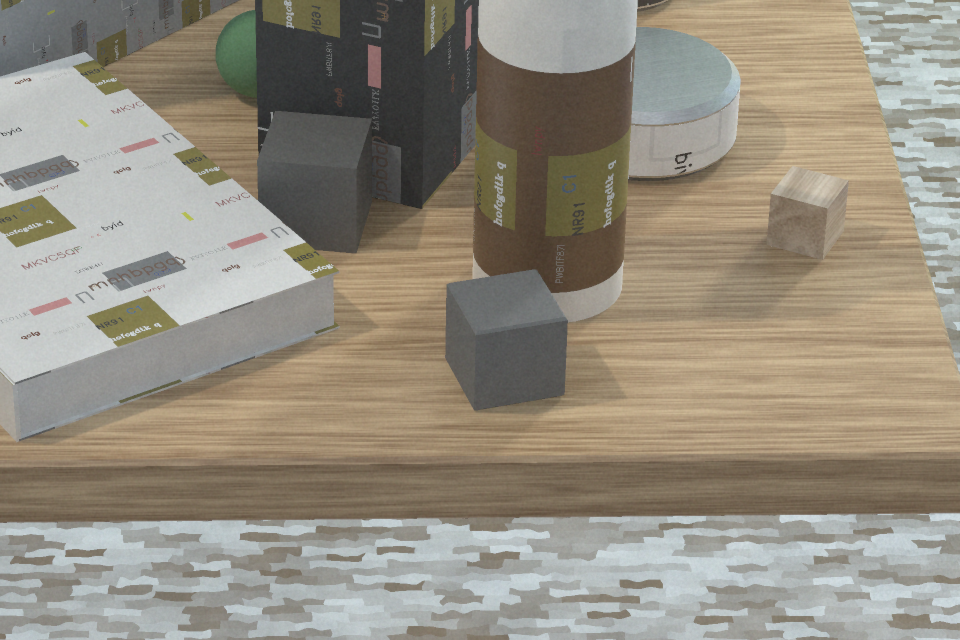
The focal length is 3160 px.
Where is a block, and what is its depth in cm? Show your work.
Location: (807, 212)
Opposite edges: (797, 252), (817, 172)
Apparent span = sqrt((817 - 797)^2 + (252 - 172)^2) = 82 px
Actual span ≈ 3.5 cm
Distance from the camera = focal length * actual span / apparent span = 3160 * 3.5 / 82 = 134.9 cm
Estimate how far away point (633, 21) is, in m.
1.238
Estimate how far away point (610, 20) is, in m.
1.223
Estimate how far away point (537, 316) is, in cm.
122.9
